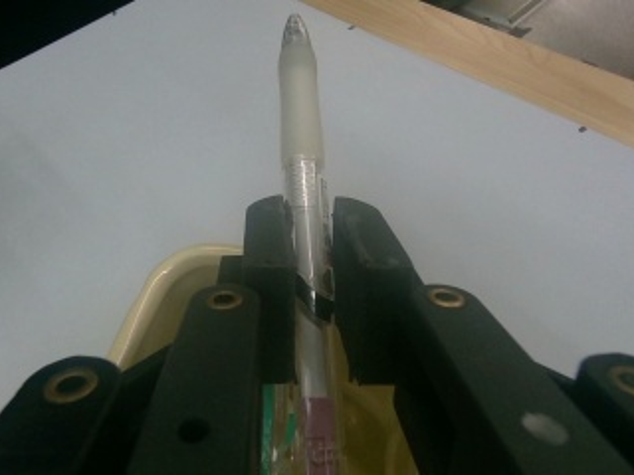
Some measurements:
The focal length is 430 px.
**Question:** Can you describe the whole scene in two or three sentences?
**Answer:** A dark gripper holds a clear pen with a whitish grip upright between its two jaws. Behind and below it is a cream or yellowish container on a pale, plain surface. A strip of light wood crosses the top right corner.

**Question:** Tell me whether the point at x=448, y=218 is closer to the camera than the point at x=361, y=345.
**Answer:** no

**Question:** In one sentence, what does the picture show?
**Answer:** It shows a robotic-style gripper pinching a pen above a yellowish container on a pale surface.

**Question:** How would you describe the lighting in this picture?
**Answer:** The lighting is rather dim, with a dull, greyish look.

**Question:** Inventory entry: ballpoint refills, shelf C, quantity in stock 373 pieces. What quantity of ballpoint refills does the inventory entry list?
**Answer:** The entry lists 373 pieces.

